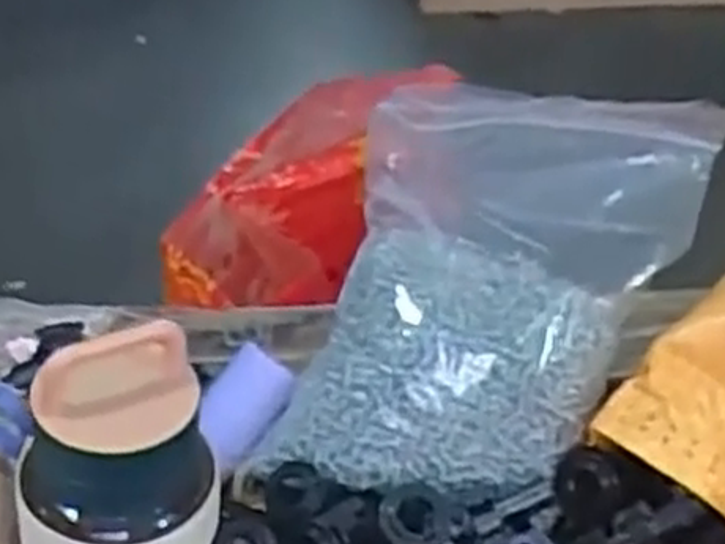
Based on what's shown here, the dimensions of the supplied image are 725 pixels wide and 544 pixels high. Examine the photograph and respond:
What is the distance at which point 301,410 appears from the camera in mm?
484

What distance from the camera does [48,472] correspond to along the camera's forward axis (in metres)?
0.399

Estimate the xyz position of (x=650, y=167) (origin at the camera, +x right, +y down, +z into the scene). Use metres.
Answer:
(0.124, -0.045, 0.515)

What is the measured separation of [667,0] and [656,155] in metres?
2.390

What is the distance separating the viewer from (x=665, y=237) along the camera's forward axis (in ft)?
1.684

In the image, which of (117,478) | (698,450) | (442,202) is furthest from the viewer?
(442,202)

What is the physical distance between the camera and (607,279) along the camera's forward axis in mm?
493

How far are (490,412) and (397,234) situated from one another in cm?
9.0

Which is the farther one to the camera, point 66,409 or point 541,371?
point 541,371

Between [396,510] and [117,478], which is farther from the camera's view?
[396,510]

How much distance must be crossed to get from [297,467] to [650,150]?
206mm

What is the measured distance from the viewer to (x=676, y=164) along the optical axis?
1.695 ft

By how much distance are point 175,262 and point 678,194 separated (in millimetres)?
312

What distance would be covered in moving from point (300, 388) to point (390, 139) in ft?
0.366

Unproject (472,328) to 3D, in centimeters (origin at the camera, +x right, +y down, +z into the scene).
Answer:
(4.4, 2.3, 46.6)

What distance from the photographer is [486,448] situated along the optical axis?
46.3 centimetres

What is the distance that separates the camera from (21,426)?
49.0 cm

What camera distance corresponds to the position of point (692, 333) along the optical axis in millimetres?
463

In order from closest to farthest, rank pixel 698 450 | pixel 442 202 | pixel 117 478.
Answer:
pixel 117 478 < pixel 698 450 < pixel 442 202

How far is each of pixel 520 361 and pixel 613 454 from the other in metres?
0.053

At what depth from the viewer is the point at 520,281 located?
0.483m

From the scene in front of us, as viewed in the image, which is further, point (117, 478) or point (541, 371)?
point (541, 371)

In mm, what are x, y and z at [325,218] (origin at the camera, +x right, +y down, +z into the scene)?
(-28, -40, 868)
